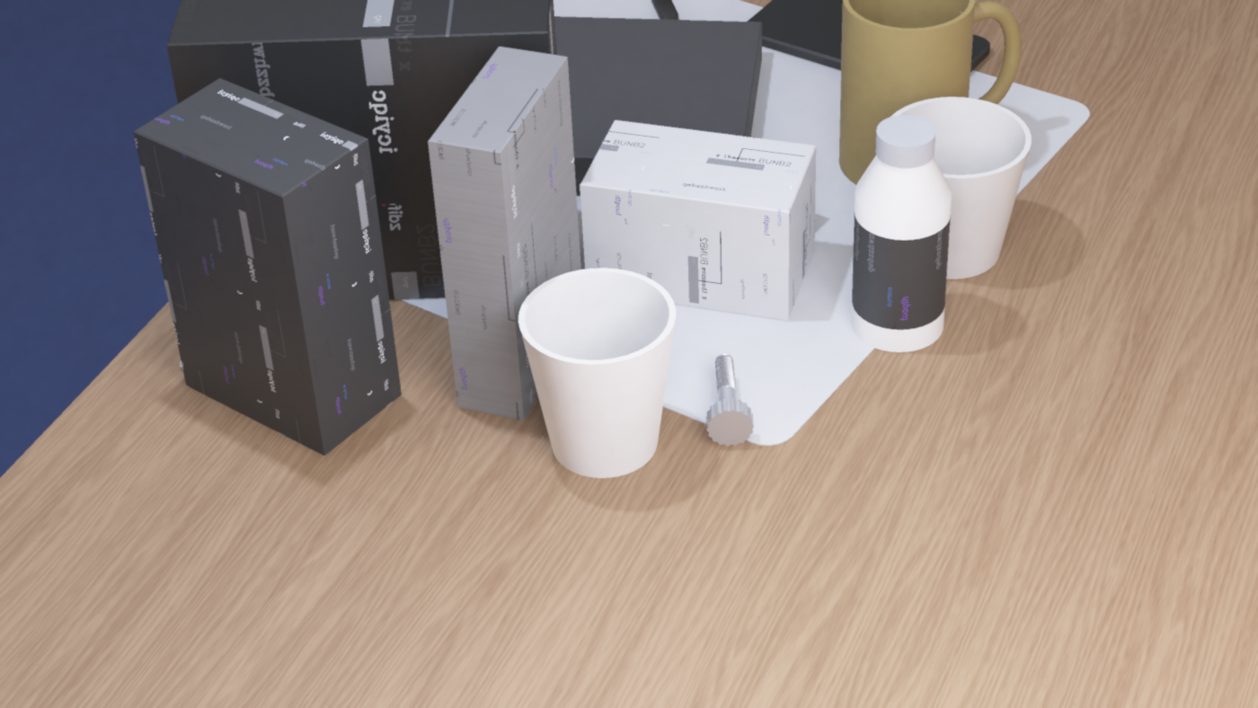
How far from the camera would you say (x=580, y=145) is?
132.7 centimetres

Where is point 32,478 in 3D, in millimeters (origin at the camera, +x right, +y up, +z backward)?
(-305, -64, -1156)

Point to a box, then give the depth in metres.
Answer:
(272, 262), 1.094 metres

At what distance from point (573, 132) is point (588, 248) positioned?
121mm

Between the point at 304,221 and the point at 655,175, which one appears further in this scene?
the point at 655,175

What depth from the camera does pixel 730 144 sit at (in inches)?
48.82

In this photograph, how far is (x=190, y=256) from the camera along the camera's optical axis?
1.138 meters

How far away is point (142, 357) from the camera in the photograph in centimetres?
123.2

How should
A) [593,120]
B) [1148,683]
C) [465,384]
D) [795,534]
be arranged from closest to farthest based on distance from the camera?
[1148,683] → [795,534] → [465,384] → [593,120]

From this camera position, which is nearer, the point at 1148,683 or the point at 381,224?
the point at 1148,683

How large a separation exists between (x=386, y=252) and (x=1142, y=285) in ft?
1.369

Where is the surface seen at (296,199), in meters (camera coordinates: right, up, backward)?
(-0.157, 0.073, -1.069)

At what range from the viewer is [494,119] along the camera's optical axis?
1093mm

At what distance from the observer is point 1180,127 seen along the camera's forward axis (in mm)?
1370

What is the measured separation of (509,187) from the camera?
1092 mm

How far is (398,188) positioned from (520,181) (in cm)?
13.1

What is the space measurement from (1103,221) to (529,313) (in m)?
0.371

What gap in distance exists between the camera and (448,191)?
3.599 ft
